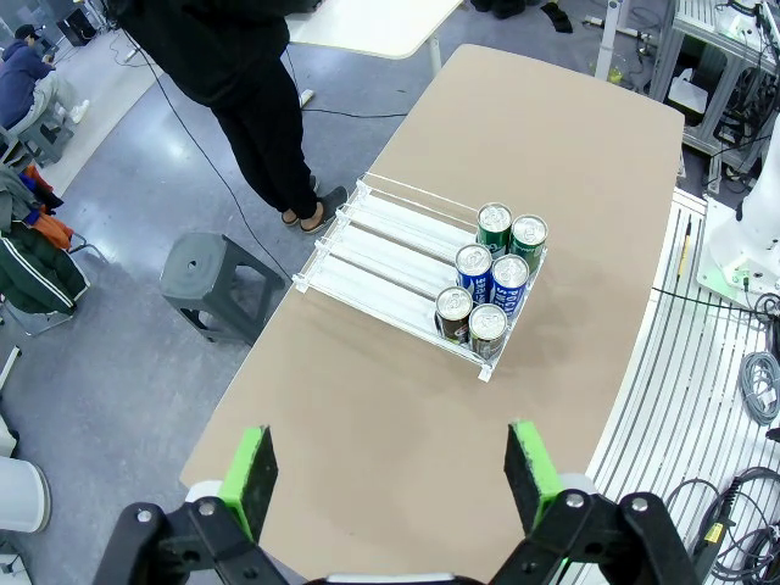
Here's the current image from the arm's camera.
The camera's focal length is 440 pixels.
In which horizontal direction must the green can at (529, 228) be translated to be centred in the frame?
a: right
b: left
Answer:
b
where is the green can at (529, 228) relative to the black can at (453, 304) in camera left/right, up/down, forward/back terms?
a: left 113mm / up 108mm / forward 5mm
b: right 113mm / down 108mm / forward 5mm
c: left 113mm / down 108mm / forward 5mm
d: right 113mm / up 108mm / forward 5mm
Answer:
d
Fingers open to 18mm. Is the blue-and-white can at (472, 258) narrow enough for them?
a: No
b: Yes
Answer:
a
